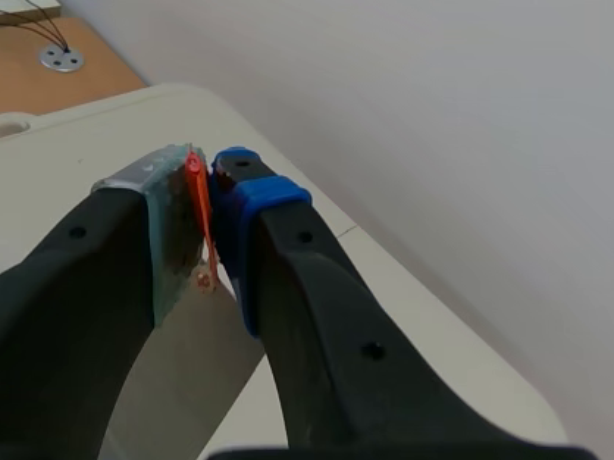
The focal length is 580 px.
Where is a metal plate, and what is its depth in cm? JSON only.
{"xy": [58, 59], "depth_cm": 100.5}
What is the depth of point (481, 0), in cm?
57.9
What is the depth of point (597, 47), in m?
0.521
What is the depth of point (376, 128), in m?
0.718
